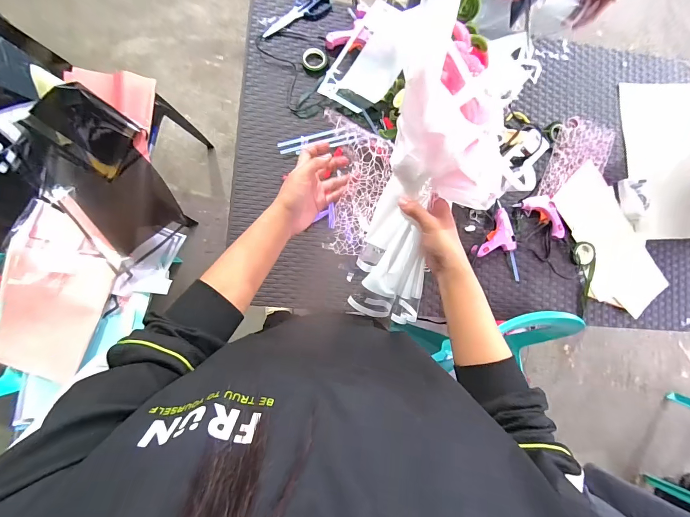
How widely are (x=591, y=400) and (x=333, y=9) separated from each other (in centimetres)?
193.1

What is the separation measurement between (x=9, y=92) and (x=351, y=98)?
0.994 m

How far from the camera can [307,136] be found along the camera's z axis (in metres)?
0.743

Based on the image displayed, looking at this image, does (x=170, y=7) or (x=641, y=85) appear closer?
(x=641, y=85)

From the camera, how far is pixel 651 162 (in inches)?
33.00

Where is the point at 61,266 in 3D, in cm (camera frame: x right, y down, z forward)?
(-80.9, 2.3, 92.2)

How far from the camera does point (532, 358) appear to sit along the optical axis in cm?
154.1

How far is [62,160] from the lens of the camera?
0.935 metres

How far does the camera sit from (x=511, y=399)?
35.8 centimetres

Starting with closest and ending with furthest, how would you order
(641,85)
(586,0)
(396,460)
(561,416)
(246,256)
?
(396,460), (246,256), (586,0), (641,85), (561,416)

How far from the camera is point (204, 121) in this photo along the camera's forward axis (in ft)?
4.672

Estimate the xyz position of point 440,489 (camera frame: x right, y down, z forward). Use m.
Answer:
(0.058, 0.140, 0.196)

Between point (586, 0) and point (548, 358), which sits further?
point (548, 358)

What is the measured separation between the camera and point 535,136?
771 millimetres

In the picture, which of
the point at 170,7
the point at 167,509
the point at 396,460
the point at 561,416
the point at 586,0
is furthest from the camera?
the point at 561,416

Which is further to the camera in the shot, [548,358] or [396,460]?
[548,358]

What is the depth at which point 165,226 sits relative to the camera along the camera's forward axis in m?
1.020

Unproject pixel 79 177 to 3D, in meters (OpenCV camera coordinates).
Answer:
(-0.780, -0.237, 0.951)

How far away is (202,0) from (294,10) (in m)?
1.029

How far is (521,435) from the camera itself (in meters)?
0.340

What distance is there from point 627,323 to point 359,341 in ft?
2.680

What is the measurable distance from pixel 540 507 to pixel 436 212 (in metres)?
0.312

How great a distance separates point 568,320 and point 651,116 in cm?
60.1
